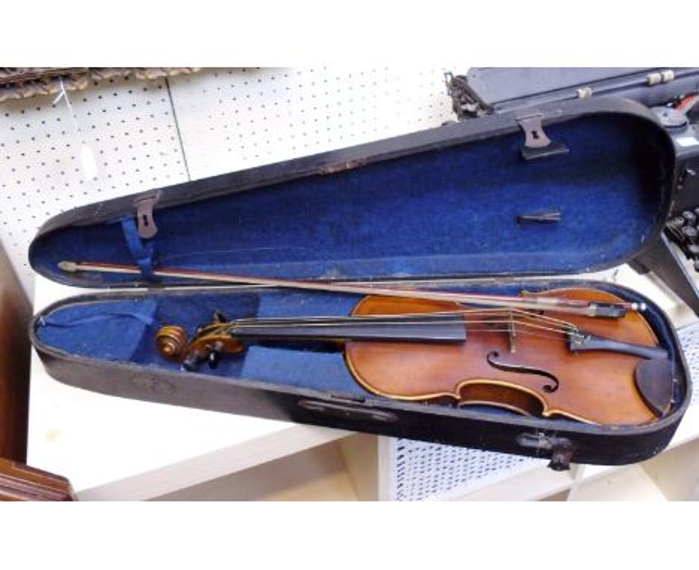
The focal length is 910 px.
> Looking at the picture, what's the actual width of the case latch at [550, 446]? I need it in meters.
Around 0.031 m across.
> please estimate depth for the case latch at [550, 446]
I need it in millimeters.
Roughly 956 mm.
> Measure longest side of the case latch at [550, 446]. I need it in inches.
2.4 in or so.
